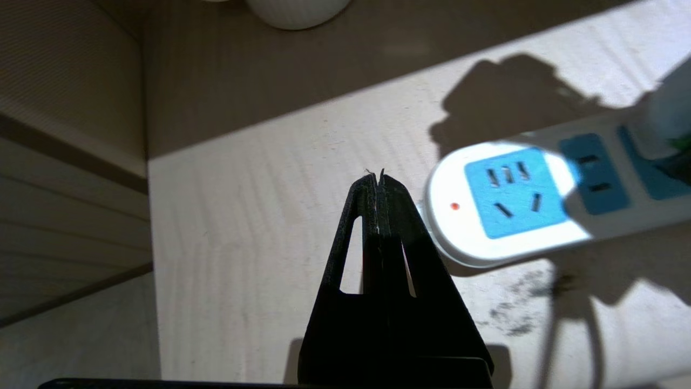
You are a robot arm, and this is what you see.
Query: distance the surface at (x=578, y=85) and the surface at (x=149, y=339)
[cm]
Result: The Euclidean distance from the surface at (x=578, y=85) to the surface at (x=149, y=339) measures 109 cm.
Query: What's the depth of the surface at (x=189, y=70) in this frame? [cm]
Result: Looking through the camera, the surface at (x=189, y=70) is about 28 cm away.
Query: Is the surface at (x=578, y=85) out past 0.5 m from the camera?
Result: no
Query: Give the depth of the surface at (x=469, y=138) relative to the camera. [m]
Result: The distance from the camera to the surface at (x=469, y=138) is 0.22 m.
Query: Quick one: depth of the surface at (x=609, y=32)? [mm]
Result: Measured from the camera, the surface at (x=609, y=32) is 217 mm away.
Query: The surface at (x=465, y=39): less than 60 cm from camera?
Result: yes
